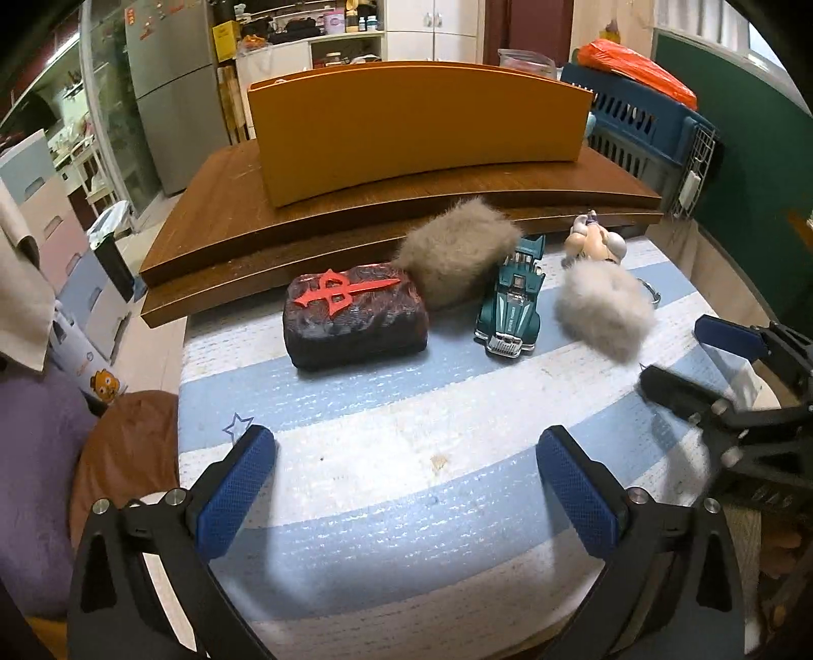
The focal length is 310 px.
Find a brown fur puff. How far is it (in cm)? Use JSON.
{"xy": [457, 249], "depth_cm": 12.4}
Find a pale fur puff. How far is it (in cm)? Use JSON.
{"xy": [602, 310], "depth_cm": 12.1}
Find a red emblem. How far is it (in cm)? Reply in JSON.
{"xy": [338, 293], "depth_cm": 12.1}
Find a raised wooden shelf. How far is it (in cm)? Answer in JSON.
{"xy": [228, 213], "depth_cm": 14.9}
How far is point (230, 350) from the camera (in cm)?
13.9
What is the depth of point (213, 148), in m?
1.329
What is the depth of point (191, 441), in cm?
10.9
